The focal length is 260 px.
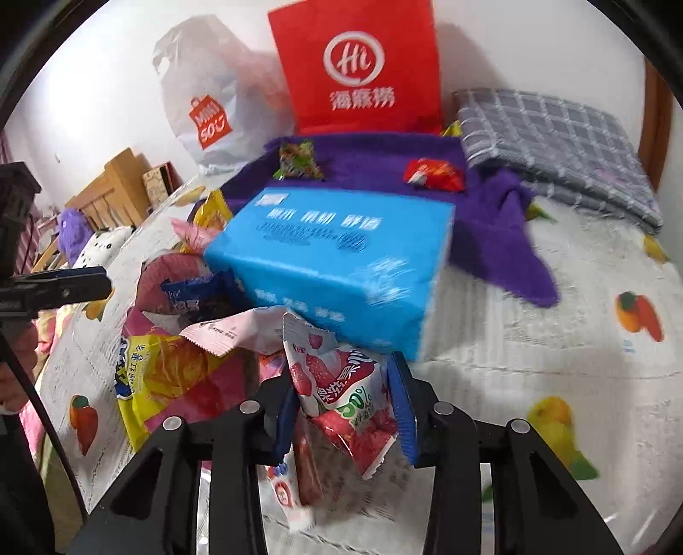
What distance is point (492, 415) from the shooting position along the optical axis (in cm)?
11.9

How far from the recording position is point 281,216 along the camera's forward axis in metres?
0.166

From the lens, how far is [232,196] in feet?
0.972

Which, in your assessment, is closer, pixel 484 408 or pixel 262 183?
pixel 484 408

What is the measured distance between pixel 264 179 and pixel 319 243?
25.7 centimetres

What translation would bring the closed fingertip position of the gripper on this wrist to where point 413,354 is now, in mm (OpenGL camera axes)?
(36, 0, -14)

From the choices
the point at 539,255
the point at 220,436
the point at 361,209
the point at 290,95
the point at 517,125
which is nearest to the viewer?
the point at 220,436

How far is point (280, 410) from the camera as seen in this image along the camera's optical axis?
0.078 meters

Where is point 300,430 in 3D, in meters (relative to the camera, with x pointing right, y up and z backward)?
(-0.021, -0.064, -0.108)

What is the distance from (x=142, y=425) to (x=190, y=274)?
119mm

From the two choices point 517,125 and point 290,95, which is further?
point 290,95

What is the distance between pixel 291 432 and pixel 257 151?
17.78 inches

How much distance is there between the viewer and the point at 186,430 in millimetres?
63

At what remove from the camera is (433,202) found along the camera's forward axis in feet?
0.505

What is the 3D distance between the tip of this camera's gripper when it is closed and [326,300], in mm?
35

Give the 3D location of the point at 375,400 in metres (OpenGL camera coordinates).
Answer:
(0.011, -0.045, -0.100)

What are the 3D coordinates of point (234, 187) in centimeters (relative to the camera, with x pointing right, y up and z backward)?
(-14.6, 13.4, -30.2)

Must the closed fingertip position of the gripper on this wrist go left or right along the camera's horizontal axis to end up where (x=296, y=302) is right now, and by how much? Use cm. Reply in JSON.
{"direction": "left", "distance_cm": 3.1}

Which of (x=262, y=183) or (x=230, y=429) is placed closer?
(x=230, y=429)

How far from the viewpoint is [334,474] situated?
113 mm

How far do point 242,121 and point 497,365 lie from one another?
465mm

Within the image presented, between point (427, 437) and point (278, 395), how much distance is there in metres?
0.051

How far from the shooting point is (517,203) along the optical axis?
0.184 m

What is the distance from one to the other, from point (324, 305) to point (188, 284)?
100mm

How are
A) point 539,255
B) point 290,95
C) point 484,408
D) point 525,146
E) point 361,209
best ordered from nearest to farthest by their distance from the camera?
point 484,408 < point 361,209 < point 539,255 < point 525,146 < point 290,95

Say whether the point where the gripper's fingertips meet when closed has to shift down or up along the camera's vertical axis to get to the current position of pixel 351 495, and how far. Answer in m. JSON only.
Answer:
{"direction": "down", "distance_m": 0.067}

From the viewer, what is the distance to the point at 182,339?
127 millimetres
